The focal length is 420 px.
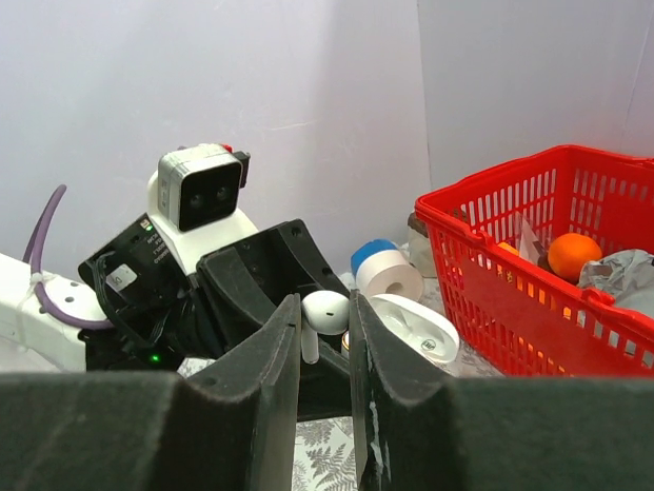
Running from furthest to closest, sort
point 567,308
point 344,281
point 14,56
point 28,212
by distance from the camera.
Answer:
point 344,281, point 28,212, point 14,56, point 567,308

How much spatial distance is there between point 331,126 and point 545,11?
1.328ft

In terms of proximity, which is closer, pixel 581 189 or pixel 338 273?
pixel 581 189

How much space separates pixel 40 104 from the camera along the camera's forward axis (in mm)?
600

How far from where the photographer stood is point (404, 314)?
20.5 cm

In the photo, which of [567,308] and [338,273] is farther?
[338,273]

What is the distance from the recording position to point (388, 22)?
0.82 meters

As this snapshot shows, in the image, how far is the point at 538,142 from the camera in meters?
0.74

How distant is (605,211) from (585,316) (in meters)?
0.34

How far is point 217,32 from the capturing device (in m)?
0.68

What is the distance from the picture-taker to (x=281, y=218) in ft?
2.80

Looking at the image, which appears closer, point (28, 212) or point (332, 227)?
point (28, 212)

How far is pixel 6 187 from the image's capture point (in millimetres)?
614

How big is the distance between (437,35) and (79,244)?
30.45 inches

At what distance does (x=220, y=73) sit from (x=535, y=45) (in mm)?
524

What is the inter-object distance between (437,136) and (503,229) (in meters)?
0.34

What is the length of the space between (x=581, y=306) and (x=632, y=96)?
39.5 centimetres

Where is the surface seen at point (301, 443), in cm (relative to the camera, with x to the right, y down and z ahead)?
(-3.5, 27.3, 56.5)

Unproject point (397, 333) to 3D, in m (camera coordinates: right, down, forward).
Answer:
(0.035, 0.044, 0.207)

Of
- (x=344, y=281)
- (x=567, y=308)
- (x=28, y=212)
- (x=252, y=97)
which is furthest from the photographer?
(x=344, y=281)

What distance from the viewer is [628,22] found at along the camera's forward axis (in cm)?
55.7

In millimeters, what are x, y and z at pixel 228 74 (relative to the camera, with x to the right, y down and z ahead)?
(-168, -291, 706)

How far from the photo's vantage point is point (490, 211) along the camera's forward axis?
66.2 cm
